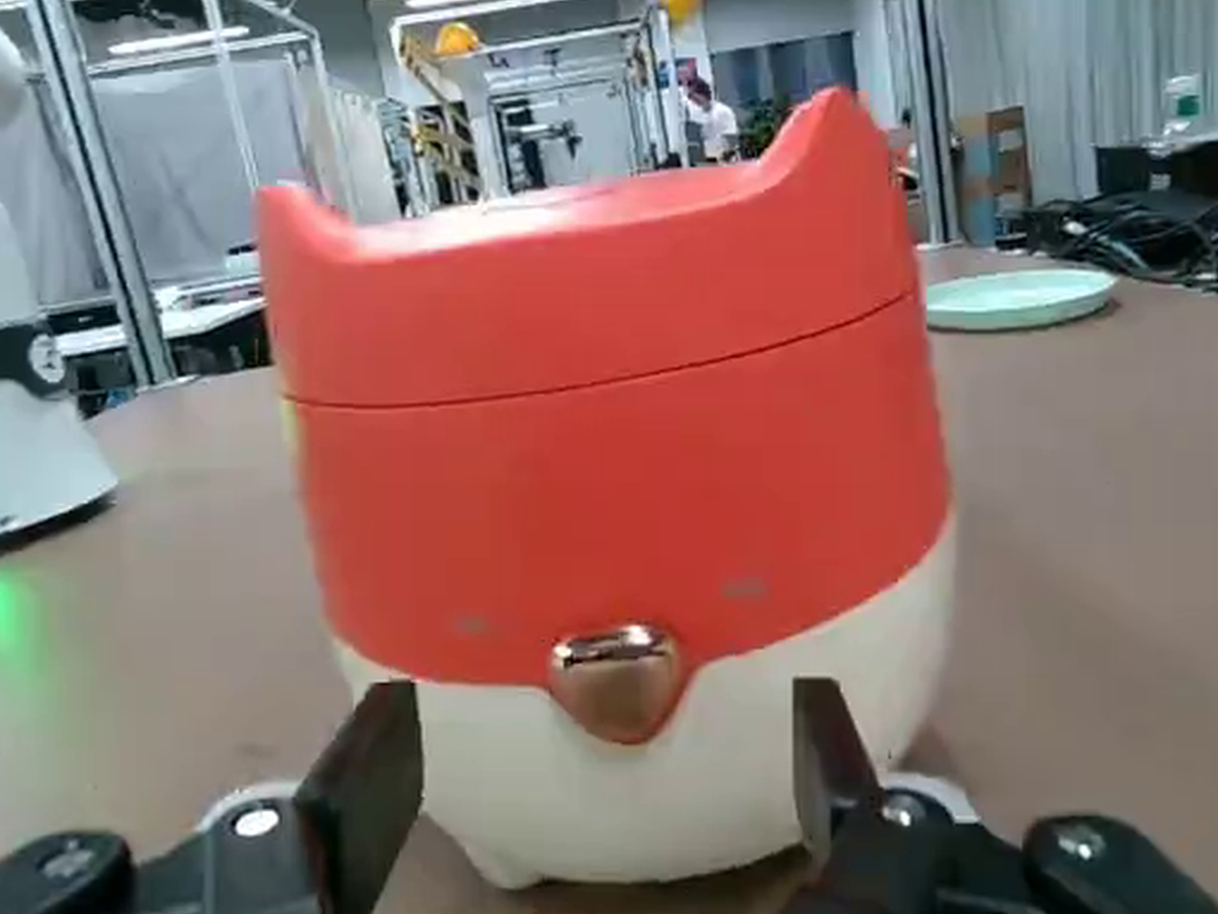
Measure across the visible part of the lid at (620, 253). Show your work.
Actual span ~ 14.3 cm
Edges: (267, 314), (901, 205)
Apparent span = sqrt((901 - 267)**2 + (314 - 205)**2) = 643 px
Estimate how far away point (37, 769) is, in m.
0.344
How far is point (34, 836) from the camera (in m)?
0.305
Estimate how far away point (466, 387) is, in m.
0.177
